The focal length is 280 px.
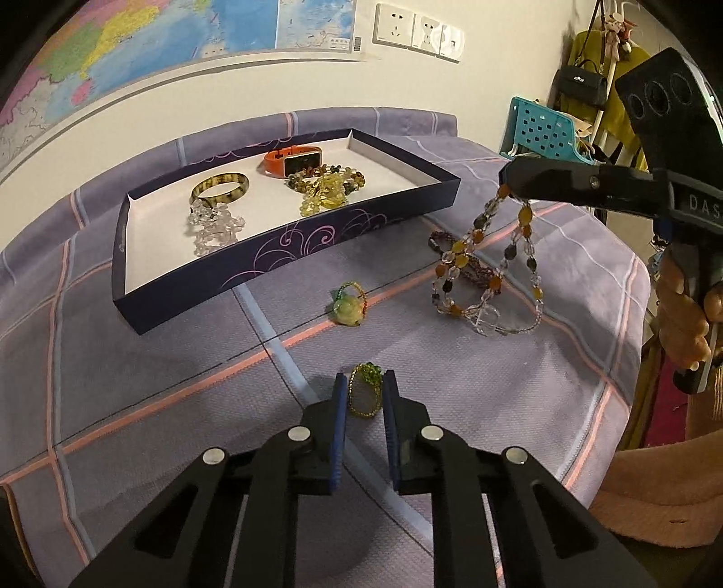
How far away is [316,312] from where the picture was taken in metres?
0.159

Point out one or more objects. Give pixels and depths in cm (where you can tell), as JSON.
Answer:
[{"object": "tray", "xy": [289, 253], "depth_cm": 17.6}, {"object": "checked cloth", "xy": [136, 362], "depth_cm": 12.1}, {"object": "purple tablecloth", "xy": [158, 362], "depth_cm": 12.4}, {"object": "green beaded ring", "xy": [364, 390]}, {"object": "dangling bead necklace", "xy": [494, 283]}]

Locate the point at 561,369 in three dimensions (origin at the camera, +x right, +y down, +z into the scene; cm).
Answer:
(13.1, 3.7, 14.5)

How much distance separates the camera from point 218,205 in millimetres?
212

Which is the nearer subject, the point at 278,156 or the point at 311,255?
the point at 311,255

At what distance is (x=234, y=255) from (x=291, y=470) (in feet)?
0.413

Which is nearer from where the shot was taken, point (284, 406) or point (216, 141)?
point (284, 406)

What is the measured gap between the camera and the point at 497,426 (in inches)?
4.79

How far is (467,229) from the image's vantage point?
0.235 metres

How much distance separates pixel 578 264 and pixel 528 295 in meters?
0.117

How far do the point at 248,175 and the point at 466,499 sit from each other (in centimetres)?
32.6

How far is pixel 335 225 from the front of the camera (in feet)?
0.603

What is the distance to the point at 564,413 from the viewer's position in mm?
126

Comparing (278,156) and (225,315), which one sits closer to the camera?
(225,315)

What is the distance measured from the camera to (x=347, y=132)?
322mm

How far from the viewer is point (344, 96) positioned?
1.212 feet

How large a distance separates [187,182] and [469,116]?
69.3 cm

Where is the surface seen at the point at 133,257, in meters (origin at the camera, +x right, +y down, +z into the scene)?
(-0.194, -0.047, 0.171)
